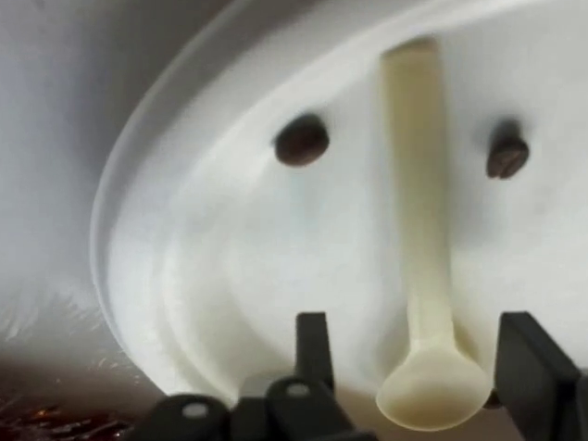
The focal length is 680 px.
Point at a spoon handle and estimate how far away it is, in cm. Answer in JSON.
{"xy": [411, 64], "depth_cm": 11.8}
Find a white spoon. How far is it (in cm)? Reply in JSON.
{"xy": [435, 391], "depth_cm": 21.0}
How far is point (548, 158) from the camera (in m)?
0.140
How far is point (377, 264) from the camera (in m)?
0.171
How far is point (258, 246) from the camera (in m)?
0.163
